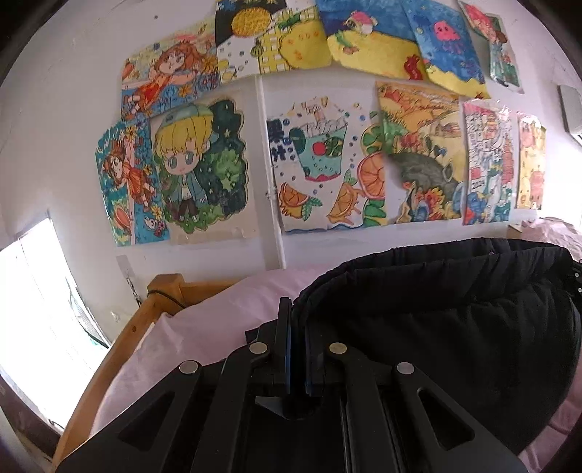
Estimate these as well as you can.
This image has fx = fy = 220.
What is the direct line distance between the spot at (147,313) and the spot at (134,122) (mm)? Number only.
484
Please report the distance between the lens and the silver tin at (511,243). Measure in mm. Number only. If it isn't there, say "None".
None
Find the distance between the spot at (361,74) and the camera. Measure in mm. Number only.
366
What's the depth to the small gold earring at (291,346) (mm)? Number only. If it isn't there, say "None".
None
